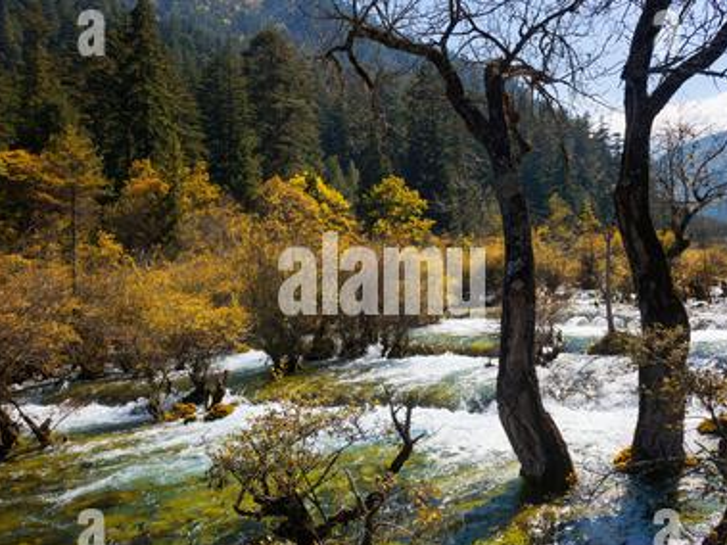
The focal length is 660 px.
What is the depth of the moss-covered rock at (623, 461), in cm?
887.9
